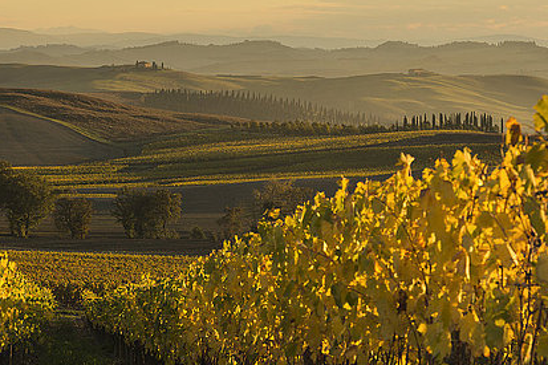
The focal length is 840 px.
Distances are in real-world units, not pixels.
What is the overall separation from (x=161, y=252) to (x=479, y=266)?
7315 cm

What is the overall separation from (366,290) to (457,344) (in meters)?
1.40

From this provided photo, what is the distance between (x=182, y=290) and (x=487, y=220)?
40.6 ft

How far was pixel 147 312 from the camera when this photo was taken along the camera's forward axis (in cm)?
2181

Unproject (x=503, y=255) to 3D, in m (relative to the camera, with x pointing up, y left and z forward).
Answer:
(-0.54, -1.69, 6.29)

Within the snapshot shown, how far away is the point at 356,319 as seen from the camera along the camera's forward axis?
889 cm

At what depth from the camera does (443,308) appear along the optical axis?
6.77m

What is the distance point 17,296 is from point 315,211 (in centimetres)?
1381

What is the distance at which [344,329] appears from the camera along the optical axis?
29.4 ft

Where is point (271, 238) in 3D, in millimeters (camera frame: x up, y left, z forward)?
(-737, 37, 11151)

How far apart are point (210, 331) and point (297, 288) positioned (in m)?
4.79

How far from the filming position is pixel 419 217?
7.56 m

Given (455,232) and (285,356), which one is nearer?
(455,232)

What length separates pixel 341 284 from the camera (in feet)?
27.9

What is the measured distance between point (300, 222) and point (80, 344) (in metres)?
24.7

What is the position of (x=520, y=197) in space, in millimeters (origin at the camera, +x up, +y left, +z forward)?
(-111, -1906, 6596)

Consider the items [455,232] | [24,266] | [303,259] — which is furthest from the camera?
[24,266]

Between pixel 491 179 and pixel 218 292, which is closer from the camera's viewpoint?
pixel 491 179

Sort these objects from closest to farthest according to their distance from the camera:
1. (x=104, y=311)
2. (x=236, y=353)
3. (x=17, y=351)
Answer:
(x=236, y=353) < (x=17, y=351) < (x=104, y=311)

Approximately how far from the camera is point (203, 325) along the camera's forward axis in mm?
15281

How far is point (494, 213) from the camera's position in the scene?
698 cm

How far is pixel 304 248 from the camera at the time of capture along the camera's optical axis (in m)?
10.0

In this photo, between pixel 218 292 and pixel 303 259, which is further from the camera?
pixel 218 292
